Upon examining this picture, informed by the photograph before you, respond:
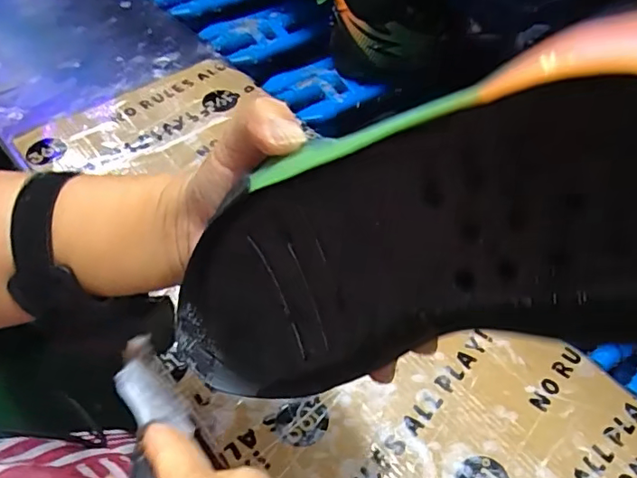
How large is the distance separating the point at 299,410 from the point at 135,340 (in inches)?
5.22

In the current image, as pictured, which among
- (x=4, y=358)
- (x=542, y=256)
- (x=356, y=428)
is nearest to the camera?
(x=542, y=256)

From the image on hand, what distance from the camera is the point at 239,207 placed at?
0.244m

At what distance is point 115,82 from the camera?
23.60 inches

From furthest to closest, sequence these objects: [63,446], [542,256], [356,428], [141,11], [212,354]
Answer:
[141,11] > [63,446] > [356,428] > [212,354] > [542,256]

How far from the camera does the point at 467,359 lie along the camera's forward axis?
0.367 m

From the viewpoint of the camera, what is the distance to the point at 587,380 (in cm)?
35.3

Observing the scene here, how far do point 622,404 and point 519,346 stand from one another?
7.6 centimetres

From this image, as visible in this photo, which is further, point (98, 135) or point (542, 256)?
point (98, 135)

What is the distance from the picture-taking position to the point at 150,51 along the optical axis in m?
0.634

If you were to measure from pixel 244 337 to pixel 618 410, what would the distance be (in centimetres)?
25.7

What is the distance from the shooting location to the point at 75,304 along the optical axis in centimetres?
28.7

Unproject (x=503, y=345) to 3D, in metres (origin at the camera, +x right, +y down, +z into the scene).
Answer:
(0.135, 0.078, 0.374)

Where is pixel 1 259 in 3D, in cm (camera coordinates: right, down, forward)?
(-15.8, 1.2, 28.1)

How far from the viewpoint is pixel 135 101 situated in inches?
22.04

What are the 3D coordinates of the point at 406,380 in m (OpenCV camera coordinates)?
(0.061, 0.099, 0.359)

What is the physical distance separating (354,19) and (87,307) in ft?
1.488

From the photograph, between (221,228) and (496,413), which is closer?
(221,228)

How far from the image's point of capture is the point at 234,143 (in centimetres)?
24.1

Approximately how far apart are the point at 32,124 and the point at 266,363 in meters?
0.412

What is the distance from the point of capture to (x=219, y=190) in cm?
25.7

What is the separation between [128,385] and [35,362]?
295 millimetres

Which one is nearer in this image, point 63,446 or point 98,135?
point 63,446
